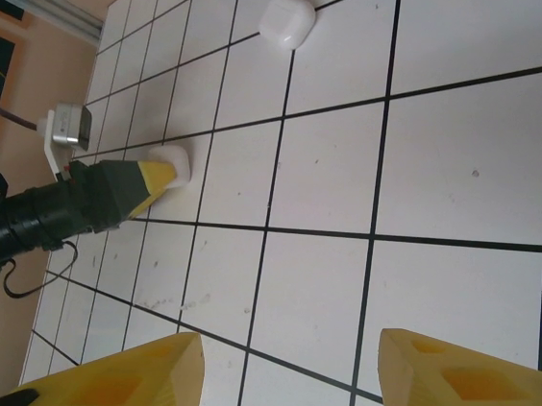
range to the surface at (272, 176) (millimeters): 332
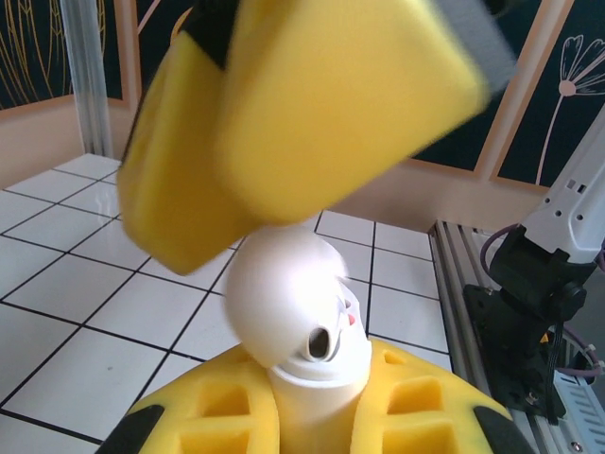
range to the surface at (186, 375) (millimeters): 70
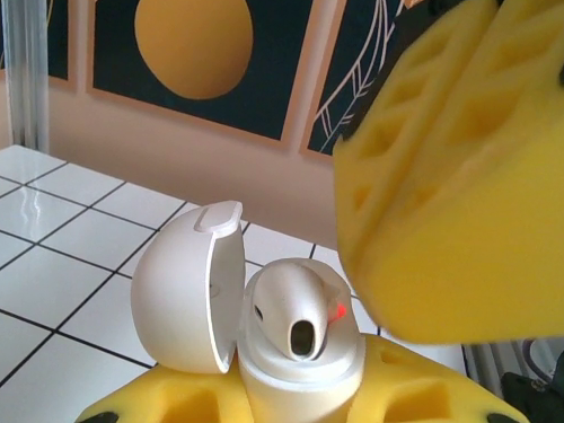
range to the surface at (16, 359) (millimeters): 374
